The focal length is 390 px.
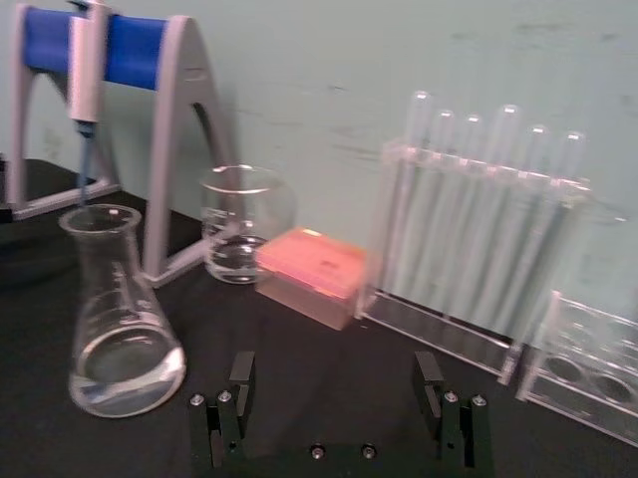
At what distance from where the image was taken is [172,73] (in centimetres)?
37.5

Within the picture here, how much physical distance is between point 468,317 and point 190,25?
0.411 m

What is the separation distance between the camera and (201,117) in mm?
434

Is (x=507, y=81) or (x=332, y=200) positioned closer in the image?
(x=507, y=81)

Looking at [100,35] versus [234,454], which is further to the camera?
[100,35]

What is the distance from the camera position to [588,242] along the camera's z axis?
341 millimetres

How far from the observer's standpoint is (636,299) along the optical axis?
1.108 feet

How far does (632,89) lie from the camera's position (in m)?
0.288

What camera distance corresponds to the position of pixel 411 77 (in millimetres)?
367

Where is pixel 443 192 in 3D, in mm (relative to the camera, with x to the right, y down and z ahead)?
(126, -46, 390)

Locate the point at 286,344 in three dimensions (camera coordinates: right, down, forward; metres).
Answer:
(-0.029, 0.101, 0.378)

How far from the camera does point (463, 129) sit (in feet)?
1.178

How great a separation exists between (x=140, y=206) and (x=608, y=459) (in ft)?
2.105

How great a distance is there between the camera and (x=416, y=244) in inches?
16.79

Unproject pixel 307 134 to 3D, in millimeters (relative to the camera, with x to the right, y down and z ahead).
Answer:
(-10, -120, 450)

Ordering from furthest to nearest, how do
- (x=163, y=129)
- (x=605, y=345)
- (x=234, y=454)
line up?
(x=163, y=129) → (x=605, y=345) → (x=234, y=454)

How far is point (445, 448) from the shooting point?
121mm

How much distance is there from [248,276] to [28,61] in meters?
0.396

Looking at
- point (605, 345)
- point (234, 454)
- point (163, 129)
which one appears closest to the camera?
point (234, 454)

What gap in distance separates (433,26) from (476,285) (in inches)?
9.94

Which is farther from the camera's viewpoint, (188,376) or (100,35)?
(100,35)

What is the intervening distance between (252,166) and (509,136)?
28.4cm

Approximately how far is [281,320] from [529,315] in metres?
0.236
